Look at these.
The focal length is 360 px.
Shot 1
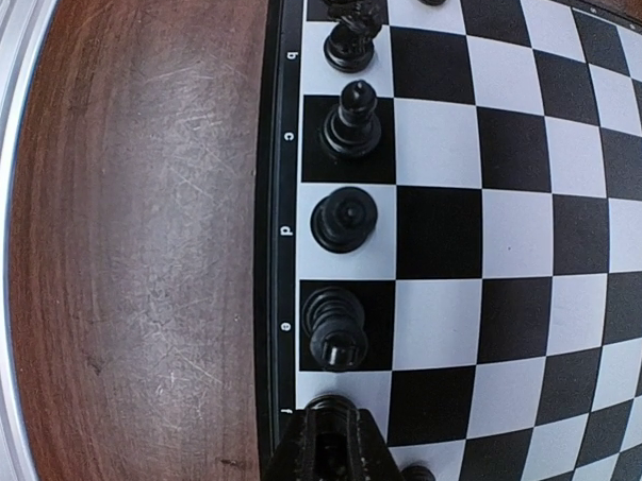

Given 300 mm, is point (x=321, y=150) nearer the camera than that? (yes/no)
yes
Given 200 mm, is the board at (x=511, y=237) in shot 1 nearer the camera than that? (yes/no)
yes
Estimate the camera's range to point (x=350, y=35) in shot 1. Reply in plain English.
I'd say 103 mm.
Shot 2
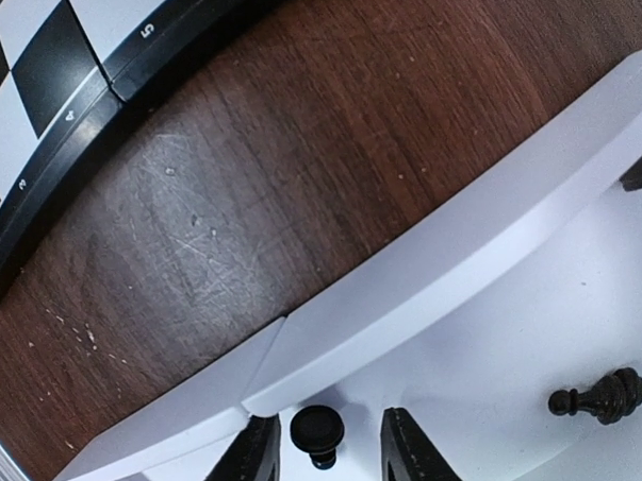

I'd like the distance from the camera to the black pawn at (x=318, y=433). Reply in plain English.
Estimated at 91 mm.
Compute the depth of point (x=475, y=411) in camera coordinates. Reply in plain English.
Its depth is about 95 mm.
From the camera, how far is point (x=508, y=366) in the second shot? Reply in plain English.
Its depth is about 90 mm.
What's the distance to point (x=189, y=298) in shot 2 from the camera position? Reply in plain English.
Roughly 104 mm.
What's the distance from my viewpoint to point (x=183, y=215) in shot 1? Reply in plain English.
The camera is 133 mm from point (x=183, y=215) in shot 1.
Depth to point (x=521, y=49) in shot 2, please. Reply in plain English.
74 mm from the camera.
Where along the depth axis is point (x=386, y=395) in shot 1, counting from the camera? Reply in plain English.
116 mm, roughly.
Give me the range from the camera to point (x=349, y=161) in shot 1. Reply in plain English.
I'd say 117 mm.
